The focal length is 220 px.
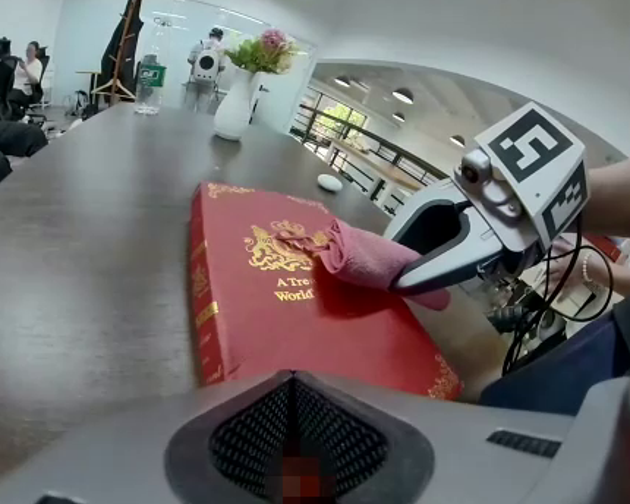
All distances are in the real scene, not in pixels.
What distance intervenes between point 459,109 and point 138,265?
18.791ft

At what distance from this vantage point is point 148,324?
0.422ft

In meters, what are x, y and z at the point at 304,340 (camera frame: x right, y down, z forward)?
(-0.006, 0.054, 0.129)

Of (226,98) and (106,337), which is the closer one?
(106,337)

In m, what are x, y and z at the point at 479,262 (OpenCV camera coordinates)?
(0.134, 0.008, 0.159)

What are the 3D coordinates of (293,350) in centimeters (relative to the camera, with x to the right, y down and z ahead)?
(-1.2, 5.7, 12.0)

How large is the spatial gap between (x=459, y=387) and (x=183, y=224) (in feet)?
1.01

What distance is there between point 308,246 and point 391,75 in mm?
5665

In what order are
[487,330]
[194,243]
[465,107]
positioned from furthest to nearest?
[465,107] → [487,330] → [194,243]

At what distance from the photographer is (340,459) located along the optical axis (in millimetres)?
65

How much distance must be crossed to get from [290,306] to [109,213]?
23.2 cm

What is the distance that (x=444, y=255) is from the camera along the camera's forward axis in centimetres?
17.4

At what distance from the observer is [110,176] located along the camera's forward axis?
23.6 cm

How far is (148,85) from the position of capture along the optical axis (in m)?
0.49

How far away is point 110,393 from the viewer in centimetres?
8.3

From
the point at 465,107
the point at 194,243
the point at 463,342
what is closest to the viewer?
the point at 194,243

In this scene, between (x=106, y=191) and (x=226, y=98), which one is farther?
(x=226, y=98)

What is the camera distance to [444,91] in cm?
368.6

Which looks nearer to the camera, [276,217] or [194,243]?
[194,243]

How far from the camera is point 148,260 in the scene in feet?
0.56

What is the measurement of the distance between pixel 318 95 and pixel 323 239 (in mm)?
5993

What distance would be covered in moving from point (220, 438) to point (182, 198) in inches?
11.60

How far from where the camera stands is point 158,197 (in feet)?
0.82
